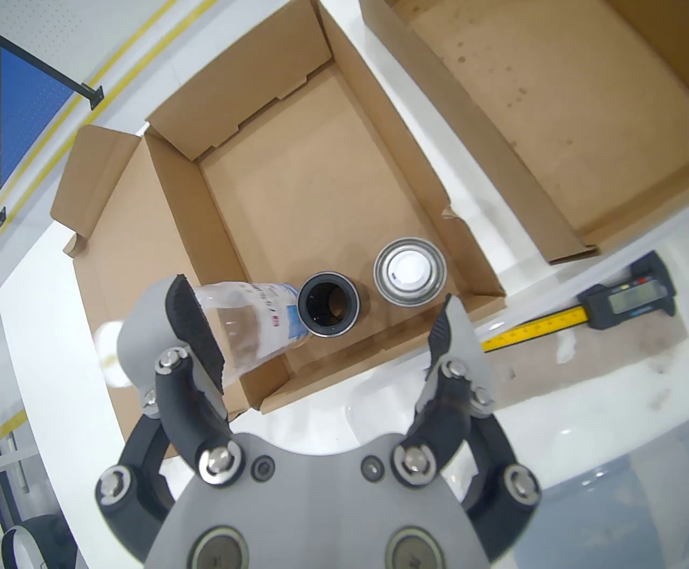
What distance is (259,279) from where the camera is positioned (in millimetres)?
294

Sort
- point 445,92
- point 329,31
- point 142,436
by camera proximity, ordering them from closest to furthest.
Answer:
1. point 142,436
2. point 445,92
3. point 329,31

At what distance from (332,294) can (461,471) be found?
0.20 meters

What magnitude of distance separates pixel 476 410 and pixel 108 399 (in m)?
0.48

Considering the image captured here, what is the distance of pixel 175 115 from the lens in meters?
0.26

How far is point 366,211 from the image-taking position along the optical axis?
26.1cm

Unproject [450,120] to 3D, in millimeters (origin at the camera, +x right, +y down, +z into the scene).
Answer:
(115, -153, 230)

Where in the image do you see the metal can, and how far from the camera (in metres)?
(410, 272), 0.140 metres

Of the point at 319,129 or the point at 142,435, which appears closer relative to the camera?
the point at 142,435

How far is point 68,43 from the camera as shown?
128.9cm

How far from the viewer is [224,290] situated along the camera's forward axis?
0.15 metres

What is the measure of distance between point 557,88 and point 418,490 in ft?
1.10

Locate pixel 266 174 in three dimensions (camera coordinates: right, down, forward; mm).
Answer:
(-68, -130, 294)

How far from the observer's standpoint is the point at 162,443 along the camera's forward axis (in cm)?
8.3

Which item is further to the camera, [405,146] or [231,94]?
[231,94]

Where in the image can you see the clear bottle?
[252,324]

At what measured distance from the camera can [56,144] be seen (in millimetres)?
1732

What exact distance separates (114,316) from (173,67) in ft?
6.04

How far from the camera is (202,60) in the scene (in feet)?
4.50
